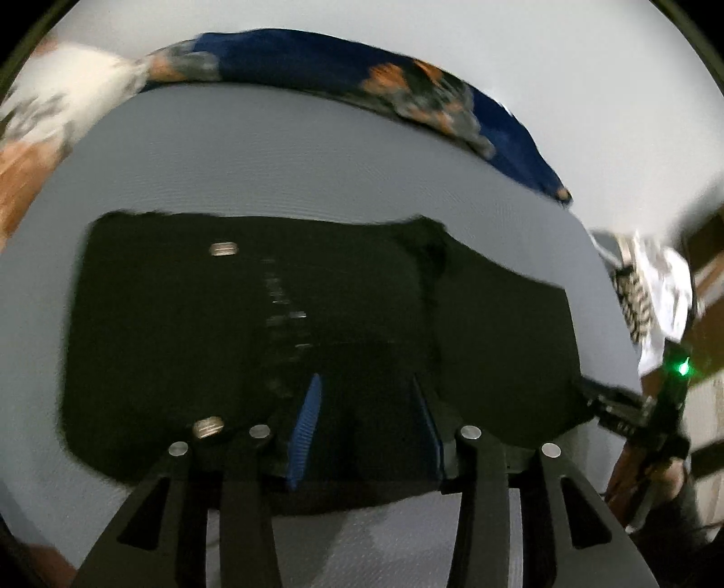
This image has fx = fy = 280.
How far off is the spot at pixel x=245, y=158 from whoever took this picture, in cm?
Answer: 24.8 cm
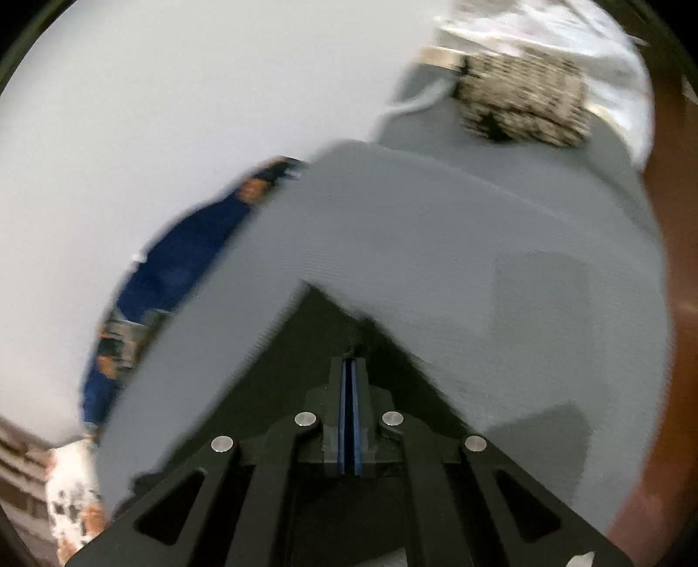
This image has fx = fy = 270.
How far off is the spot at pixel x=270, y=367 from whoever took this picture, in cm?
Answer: 27.5 cm
